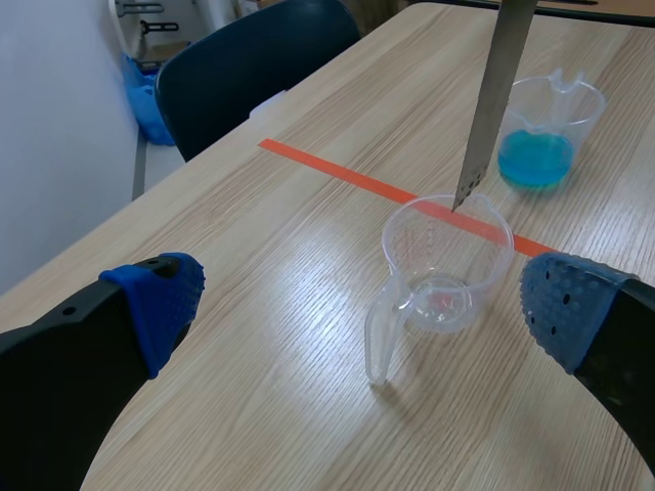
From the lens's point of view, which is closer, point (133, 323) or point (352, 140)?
point (133, 323)

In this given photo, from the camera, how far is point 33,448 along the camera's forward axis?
0.214 feet

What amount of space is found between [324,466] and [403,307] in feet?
0.418

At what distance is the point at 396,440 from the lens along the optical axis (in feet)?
0.952

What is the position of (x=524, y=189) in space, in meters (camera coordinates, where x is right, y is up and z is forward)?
(0.212, 0.069, 0.438)

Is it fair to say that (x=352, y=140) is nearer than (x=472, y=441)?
No

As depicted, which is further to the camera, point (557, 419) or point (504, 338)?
point (504, 338)

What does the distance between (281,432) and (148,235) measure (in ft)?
0.935

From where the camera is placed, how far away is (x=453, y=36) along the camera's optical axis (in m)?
0.700

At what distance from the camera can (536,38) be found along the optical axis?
0.657 metres

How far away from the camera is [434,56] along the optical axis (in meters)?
0.660

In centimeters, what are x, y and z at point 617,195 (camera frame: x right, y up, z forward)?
(29.9, 6.0, 41.5)

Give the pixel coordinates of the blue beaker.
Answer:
[549,124]

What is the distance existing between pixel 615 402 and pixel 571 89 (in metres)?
0.438

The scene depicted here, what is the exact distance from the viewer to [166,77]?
58.7 centimetres

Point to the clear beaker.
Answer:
(445,262)

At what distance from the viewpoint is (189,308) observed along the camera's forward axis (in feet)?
0.346

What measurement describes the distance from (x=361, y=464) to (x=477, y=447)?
0.270ft

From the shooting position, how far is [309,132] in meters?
0.563
